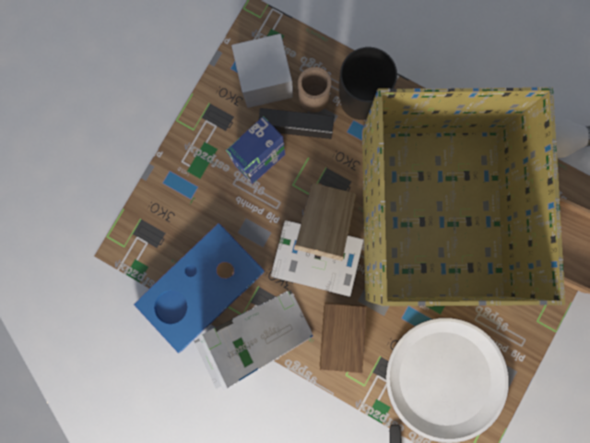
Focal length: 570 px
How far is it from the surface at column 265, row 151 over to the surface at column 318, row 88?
14.9 centimetres
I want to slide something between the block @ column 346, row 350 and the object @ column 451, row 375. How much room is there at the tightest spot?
3.2 centimetres
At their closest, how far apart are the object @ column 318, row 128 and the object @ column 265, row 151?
0.6 centimetres
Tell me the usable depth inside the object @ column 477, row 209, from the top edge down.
16.0 centimetres
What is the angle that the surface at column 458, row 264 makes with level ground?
0 degrees
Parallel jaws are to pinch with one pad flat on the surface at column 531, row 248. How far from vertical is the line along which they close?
90 degrees
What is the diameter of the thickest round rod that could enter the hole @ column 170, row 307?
4.1 centimetres
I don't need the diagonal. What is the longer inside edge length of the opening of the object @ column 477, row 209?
20.8 centimetres
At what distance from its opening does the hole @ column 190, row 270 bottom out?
0.6 centimetres
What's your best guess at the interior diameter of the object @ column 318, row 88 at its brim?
3.2 centimetres
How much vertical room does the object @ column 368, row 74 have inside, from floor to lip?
8.5 centimetres
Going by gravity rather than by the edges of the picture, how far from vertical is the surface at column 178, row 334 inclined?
90 degrees
